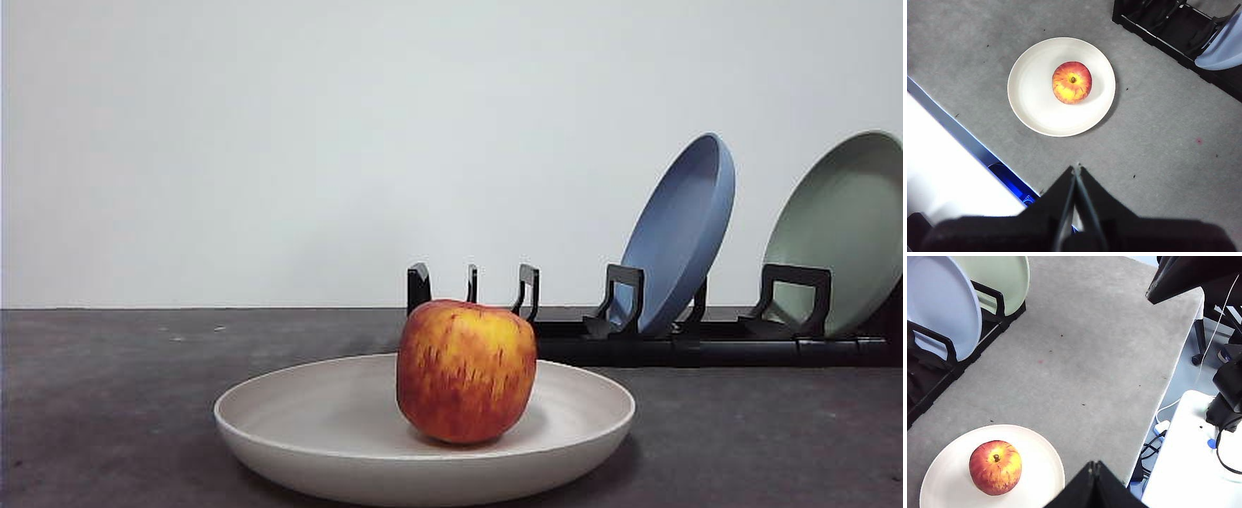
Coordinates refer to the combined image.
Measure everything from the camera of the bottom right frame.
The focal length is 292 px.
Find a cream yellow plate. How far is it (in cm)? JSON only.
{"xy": [949, 498], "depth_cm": 43.2}
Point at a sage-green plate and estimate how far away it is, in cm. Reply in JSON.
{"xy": [1003, 279], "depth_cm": 59.7}
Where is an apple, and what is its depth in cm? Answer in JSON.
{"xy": [995, 467], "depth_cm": 40.6}
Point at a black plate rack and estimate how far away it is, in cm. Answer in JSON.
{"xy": [910, 385], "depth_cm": 50.4}
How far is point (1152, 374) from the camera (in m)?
0.609
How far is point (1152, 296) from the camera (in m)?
0.243
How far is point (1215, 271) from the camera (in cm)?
22.1
